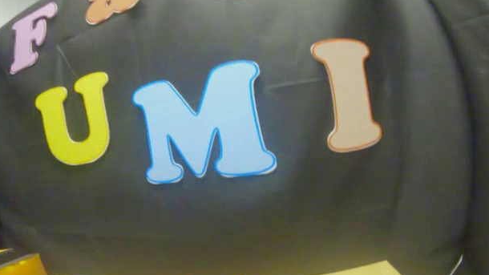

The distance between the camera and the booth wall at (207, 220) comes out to 620 mm.
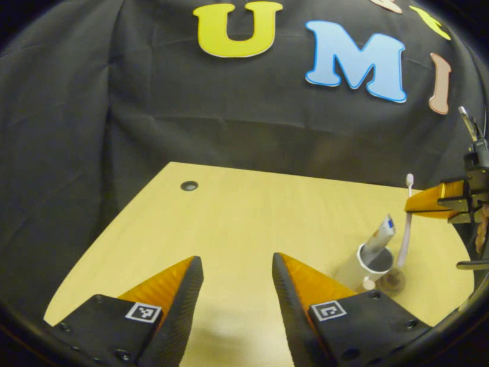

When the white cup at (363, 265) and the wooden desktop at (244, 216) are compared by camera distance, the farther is the wooden desktop.
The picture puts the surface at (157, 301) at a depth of 78 mm.
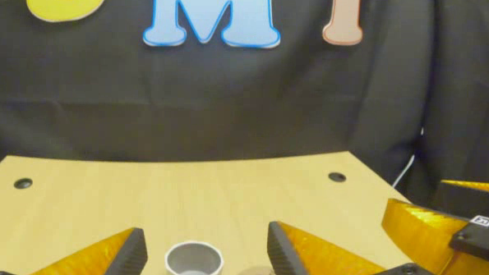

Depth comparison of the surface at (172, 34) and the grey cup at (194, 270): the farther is the surface at (172, 34).
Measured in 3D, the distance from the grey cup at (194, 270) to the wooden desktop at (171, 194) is 249 mm.
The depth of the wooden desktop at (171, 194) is 602 mm.
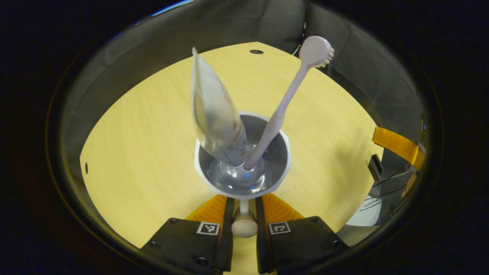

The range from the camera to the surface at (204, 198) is 186 mm.
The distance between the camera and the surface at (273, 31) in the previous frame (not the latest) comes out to 722 mm.
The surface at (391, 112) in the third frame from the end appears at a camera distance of 533 mm.
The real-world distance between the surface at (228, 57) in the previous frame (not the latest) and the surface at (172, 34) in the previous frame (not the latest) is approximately 184 mm.
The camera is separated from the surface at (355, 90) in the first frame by 584 mm.
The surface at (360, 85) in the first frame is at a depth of 584 mm.
